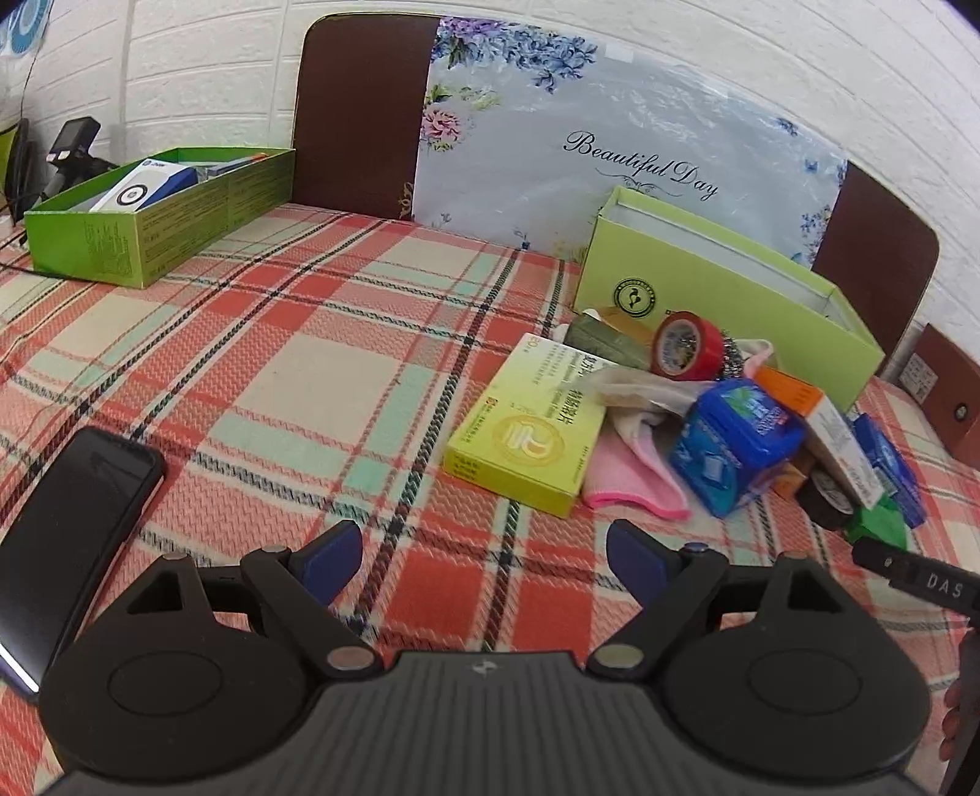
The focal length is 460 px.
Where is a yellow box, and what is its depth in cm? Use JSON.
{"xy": [525, 440], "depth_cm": 22.5}
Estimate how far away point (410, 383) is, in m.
0.27
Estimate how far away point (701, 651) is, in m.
0.06
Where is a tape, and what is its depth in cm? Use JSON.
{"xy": [689, 346], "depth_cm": 25.5}
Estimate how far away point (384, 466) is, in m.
0.22
